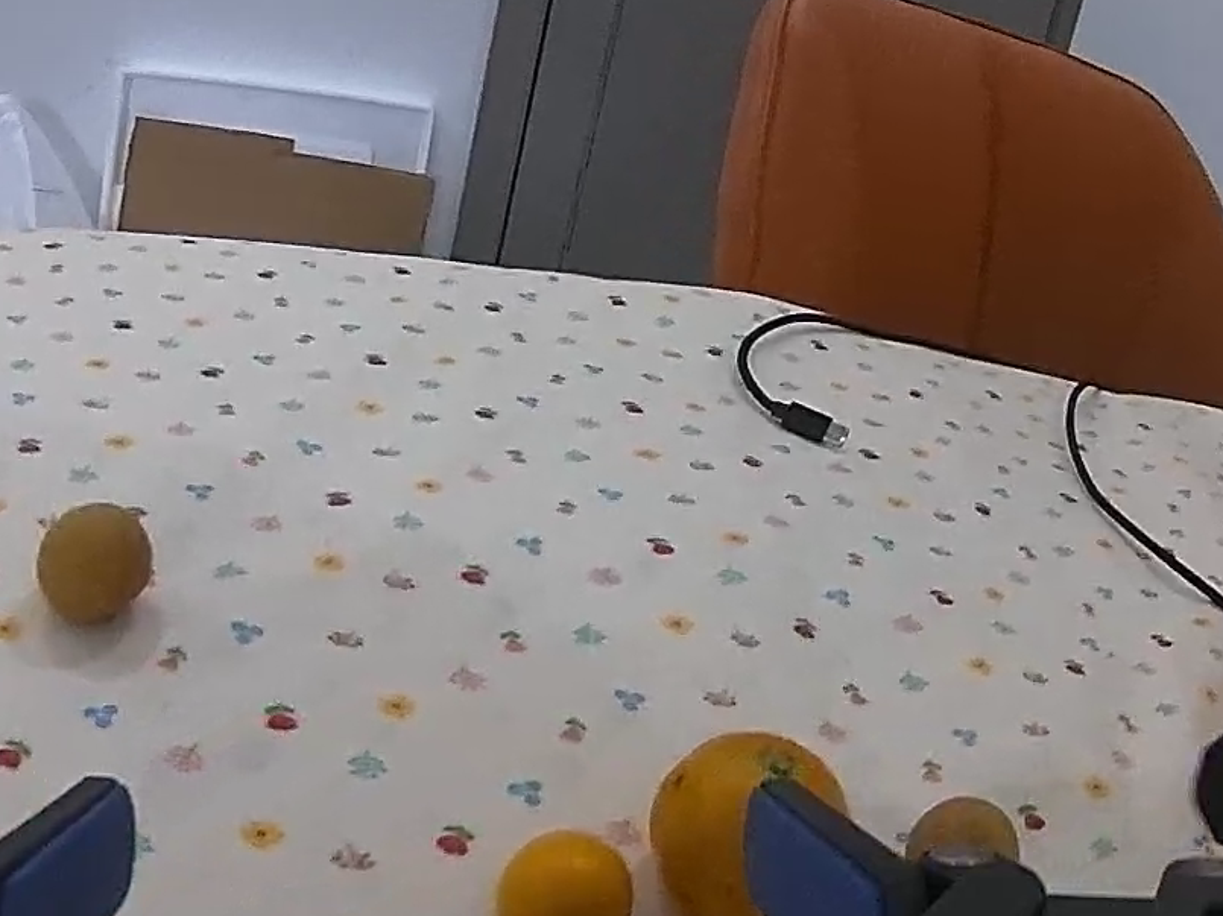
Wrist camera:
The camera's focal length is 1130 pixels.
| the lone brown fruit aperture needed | 2.7cm. |
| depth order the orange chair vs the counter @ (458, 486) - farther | The orange chair. |
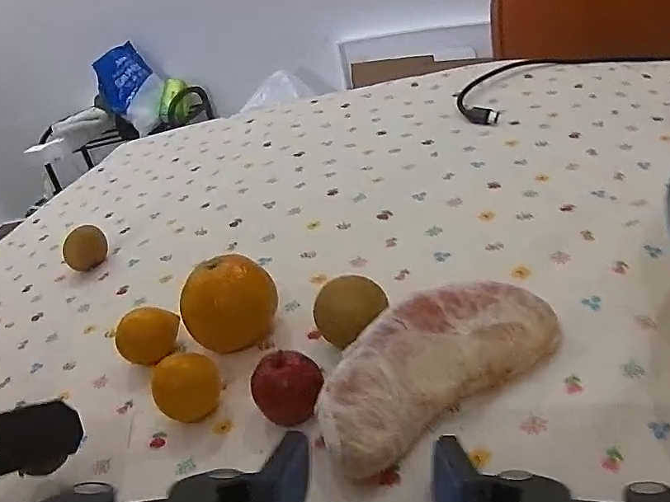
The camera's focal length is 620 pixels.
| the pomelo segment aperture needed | 4.0cm. |
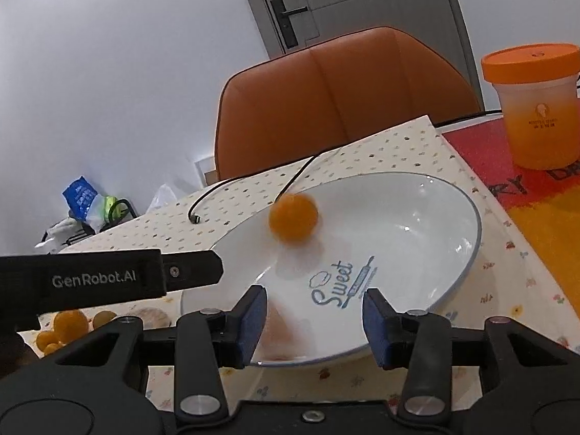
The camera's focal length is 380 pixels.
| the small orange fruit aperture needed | 4.1cm. |
